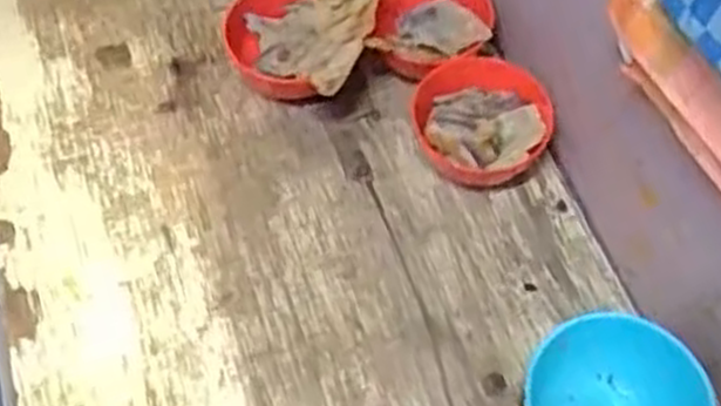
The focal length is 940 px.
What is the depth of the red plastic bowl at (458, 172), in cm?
77.2
